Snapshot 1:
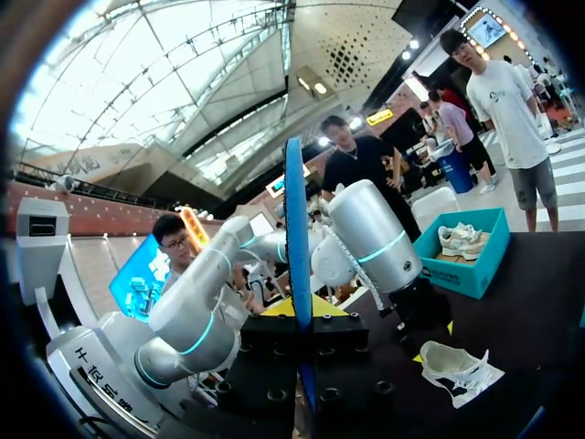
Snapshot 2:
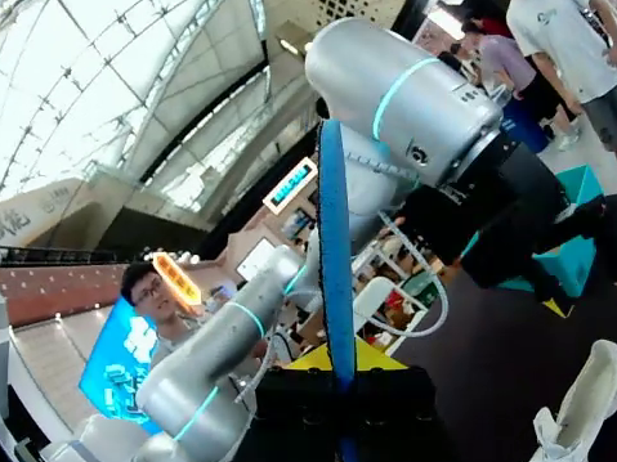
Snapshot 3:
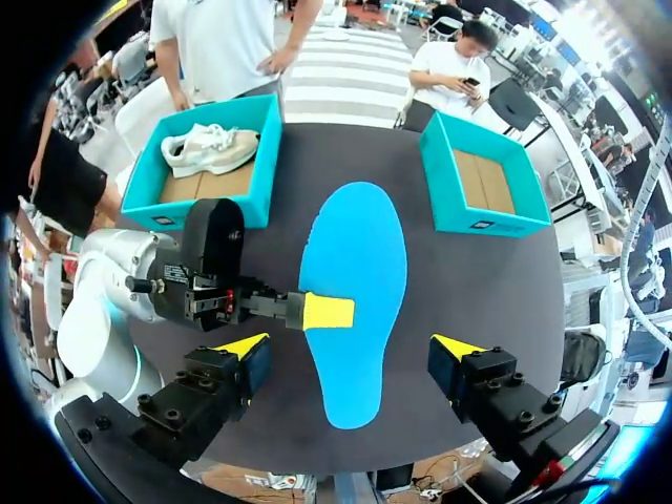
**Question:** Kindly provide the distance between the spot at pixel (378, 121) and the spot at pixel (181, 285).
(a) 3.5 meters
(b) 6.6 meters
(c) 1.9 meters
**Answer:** c

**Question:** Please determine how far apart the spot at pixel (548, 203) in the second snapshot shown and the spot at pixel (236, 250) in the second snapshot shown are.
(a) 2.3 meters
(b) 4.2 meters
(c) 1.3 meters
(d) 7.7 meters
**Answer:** d

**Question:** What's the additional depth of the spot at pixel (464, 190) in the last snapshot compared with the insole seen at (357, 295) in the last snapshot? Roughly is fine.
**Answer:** 0.4 meters

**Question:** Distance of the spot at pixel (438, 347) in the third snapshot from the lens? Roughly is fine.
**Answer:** 0.1 meters

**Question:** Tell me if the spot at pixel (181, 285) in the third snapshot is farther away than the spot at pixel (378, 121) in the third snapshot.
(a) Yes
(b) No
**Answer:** b

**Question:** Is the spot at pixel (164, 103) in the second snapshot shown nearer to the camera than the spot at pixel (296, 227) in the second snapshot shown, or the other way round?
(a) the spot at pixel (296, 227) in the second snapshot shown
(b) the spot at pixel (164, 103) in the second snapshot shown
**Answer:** b

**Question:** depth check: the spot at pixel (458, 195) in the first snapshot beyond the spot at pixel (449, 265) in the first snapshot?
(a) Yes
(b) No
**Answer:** a

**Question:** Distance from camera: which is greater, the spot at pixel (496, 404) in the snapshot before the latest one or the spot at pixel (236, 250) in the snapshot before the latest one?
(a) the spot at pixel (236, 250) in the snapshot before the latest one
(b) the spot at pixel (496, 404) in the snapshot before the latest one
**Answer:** a

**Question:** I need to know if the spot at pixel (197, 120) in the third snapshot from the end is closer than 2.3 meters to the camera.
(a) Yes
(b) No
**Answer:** b

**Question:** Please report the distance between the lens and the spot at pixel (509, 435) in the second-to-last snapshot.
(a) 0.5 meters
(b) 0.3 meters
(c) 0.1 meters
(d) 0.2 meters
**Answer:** b

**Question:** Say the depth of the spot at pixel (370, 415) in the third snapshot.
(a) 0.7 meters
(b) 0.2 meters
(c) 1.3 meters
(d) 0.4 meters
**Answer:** b

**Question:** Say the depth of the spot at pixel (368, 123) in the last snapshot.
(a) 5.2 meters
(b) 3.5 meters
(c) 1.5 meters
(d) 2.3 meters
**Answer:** c

